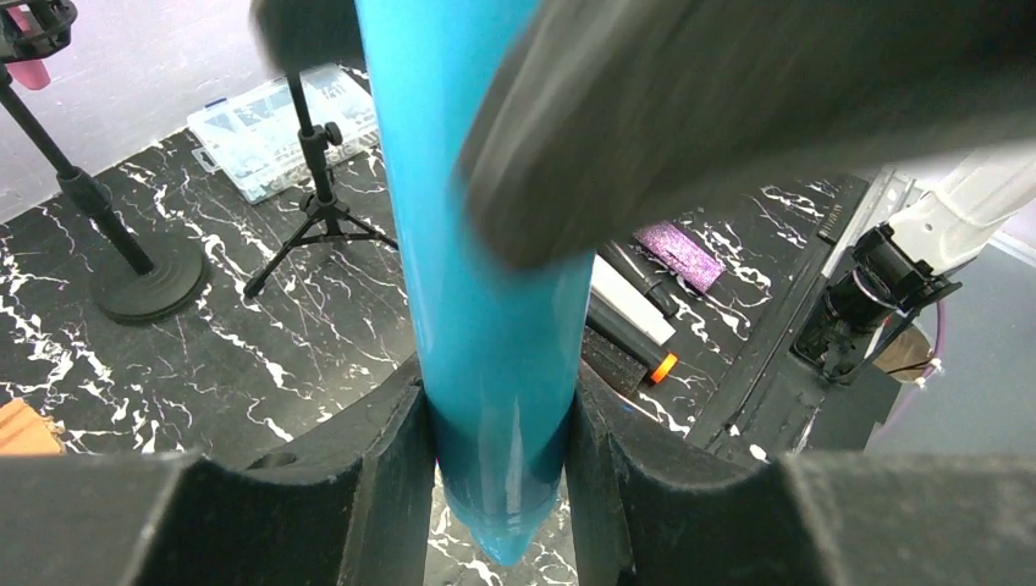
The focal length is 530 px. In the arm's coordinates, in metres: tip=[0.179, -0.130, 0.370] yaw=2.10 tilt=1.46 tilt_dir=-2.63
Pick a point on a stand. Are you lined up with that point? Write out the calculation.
Stand: pixel (325, 210)
Going straight down, the gripper lands at: (454, 548)
Error right in the picture: about -0.150 m
Error up in the picture: about 0.302 m
Picture right, in the arm's axes = (cos(yaw), sin(yaw)) = (cos(2.10), sin(2.10)) = (-0.505, 0.863)
Picture up, in the arm's axes = (-sin(yaw), cos(yaw)) = (-0.863, -0.505)
Move = error right * picture right + error up * picture up = -0.150 * (-0.505, 0.863) + 0.302 * (-0.863, -0.505) = (-0.185, -0.282) m
Target = tip + move = (0.179, -0.130) + (-0.185, -0.282) = (-0.006, -0.412) m
Length of the move = sqrt((-0.185)^2 + (-0.282)^2) = 0.337 m
Lined up (within 0.02 m)? 0.337 >= 0.02, so no
